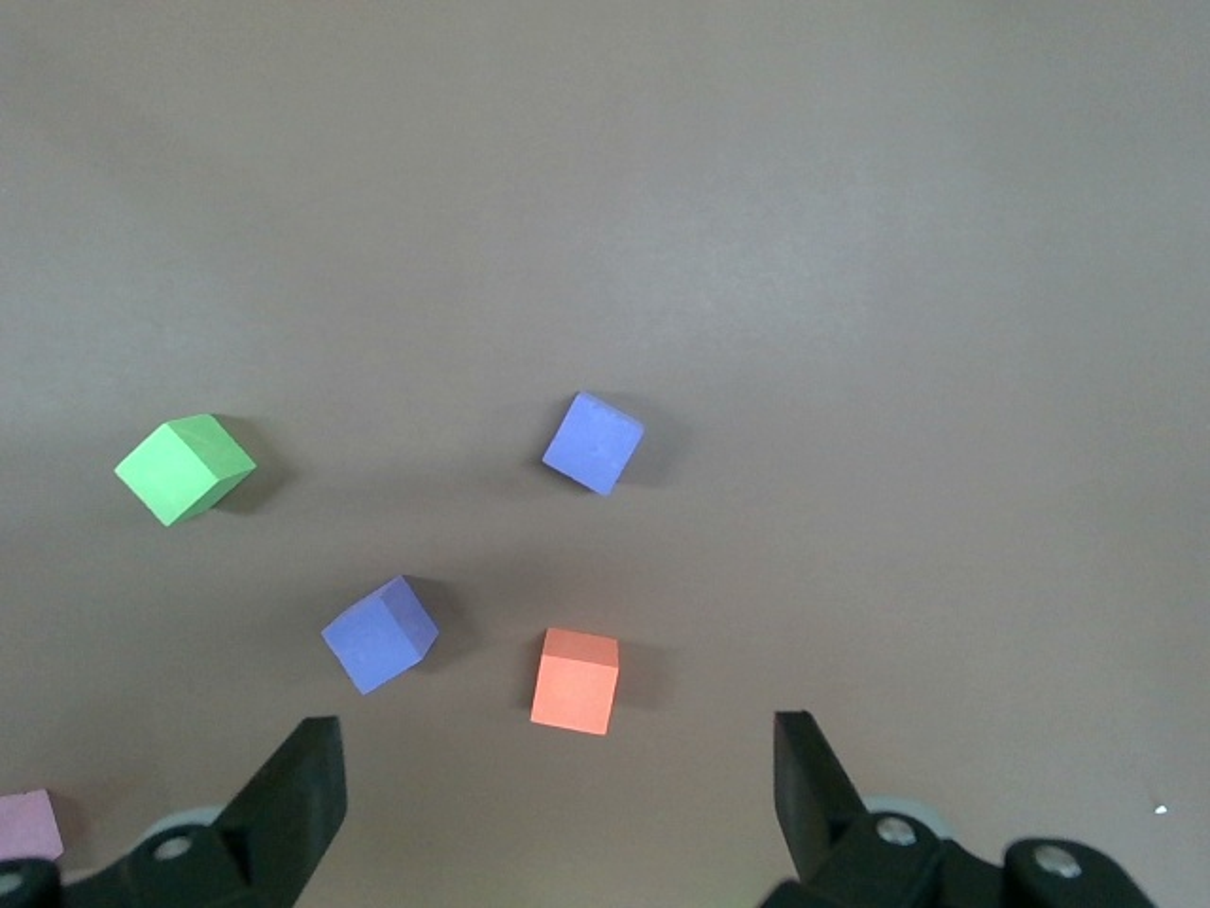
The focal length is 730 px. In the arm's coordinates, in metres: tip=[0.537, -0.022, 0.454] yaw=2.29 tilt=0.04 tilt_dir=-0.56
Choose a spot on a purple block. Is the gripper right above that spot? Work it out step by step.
Purple block: at (384, 634)
Going straight down, the gripper lands at: (611, 467)
Gap right in the picture ≈ -0.179 m
Gap up in the picture ≈ -0.128 m
Picture right, in the arm's axes = (cos(yaw), sin(yaw)) = (cos(2.29), sin(2.29)) = (-0.659, 0.752)
Picture up, in the arm's axes = (-sin(yaw), cos(yaw)) = (-0.752, -0.659)
Move = gap right × picture right + gap up × picture up = -0.179 × (-0.659, 0.752) + (-0.128) × (-0.752, -0.659) = (0.214, -0.050) m
Goal = tip + move = (0.537, -0.022) + (0.214, -0.050) = (0.751, -0.072) m
Distance to move = √(0.214² + (-0.050)²) = 0.220 m
Lined up (within 0.02 m)? 0.220 ≥ 0.02, so no
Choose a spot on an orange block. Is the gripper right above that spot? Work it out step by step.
Orange block: at (577, 672)
Going straight down, the gripper lands at: (611, 467)
Gap right in the picture ≈ -0.029 m
Gap up in the picture ≈ -0.166 m
Picture right, in the arm's axes = (cos(yaw), sin(yaw)) = (cos(2.29), sin(2.29)) = (-0.659, 0.752)
Picture up, in the arm's axes = (-sin(yaw), cos(yaw)) = (-0.752, -0.659)
Move = gap right × picture right + gap up × picture up = -0.029 × (-0.659, 0.752) + (-0.166) × (-0.752, -0.659) = (0.144, 0.088) m
Goal = tip + move = (0.537, -0.022) + (0.144, 0.088) = (0.681, 0.066) m
Distance to move = √(0.144² + 0.088²) = 0.169 m
Lined up (within 0.02 m)? 0.169 ≥ 0.02, so no
